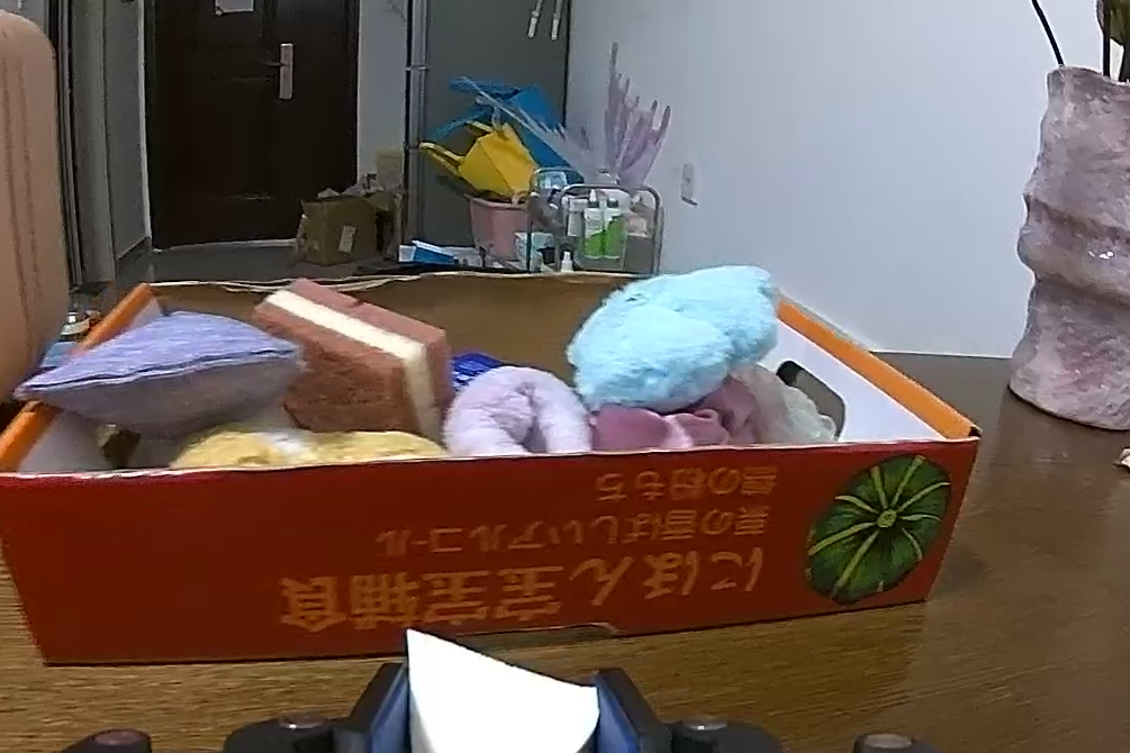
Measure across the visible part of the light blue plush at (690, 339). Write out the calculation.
True size ~ 8.1 cm
Edges: (569, 360), (775, 326)
Apparent size = sqrt((775 - 569)**2 + (360 - 326)**2) = 209 px
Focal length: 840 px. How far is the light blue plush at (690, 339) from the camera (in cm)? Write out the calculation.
Distance from the camera = focal length * true size / apparent size = 840 * 8.1 / 209 = 32.6 cm
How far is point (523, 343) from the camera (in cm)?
45.9
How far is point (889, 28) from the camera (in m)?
0.984
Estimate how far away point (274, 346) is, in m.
0.265
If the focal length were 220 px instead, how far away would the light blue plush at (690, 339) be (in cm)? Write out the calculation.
Distance from the camera = focal length * true size / apparent size = 220 * 8.1 / 209 = 8.5 cm
